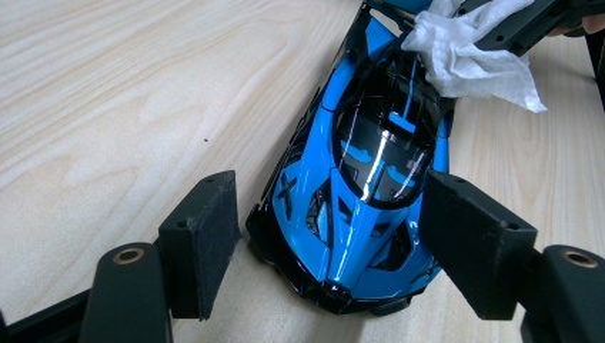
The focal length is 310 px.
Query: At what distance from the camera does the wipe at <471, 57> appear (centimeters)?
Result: The camera is 13.6 cm from the wipe at <471, 57>.
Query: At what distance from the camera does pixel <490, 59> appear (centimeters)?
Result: The camera is 13.5 cm from pixel <490, 59>.
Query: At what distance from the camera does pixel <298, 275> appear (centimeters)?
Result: The camera is 9.7 cm from pixel <298, 275>.
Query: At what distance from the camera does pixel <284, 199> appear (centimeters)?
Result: The camera is 10.3 cm from pixel <284, 199>.
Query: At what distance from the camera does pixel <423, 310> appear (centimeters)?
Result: The camera is 11.7 cm from pixel <423, 310>.
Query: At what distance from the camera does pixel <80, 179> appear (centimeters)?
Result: The camera is 10.9 cm from pixel <80, 179>.
